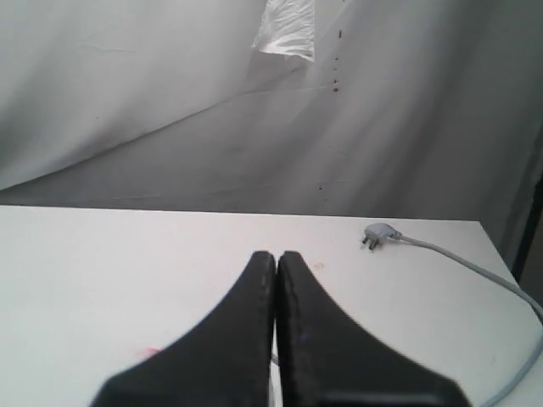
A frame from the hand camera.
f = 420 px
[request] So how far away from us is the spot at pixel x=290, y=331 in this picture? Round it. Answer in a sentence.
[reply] The z-distance from the camera to the spot at pixel x=290, y=331 is 8cm.
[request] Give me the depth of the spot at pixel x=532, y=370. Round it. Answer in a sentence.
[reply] From where the picture was taken, the spot at pixel x=532, y=370 is about 48cm away.
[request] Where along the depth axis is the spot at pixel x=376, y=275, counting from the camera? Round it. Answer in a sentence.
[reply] From the viewpoint of this photo, the spot at pixel x=376, y=275 is 61cm away.
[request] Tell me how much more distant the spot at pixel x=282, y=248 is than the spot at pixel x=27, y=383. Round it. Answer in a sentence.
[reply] The front-to-back separation from the spot at pixel x=27, y=383 back to the spot at pixel x=282, y=248 is 21cm.
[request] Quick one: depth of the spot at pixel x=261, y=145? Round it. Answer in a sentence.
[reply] From where the picture was taken, the spot at pixel x=261, y=145 is about 99cm away.
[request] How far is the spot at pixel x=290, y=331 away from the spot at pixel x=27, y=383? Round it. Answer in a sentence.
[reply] As the crow flies, the spot at pixel x=290, y=331 to the spot at pixel x=27, y=383 is 50cm.
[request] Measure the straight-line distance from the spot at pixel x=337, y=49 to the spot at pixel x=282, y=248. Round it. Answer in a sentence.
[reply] The spot at pixel x=337, y=49 and the spot at pixel x=282, y=248 are 46cm apart.
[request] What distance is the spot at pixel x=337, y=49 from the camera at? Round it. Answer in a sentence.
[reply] The distance between the camera and the spot at pixel x=337, y=49 comes out to 88cm.
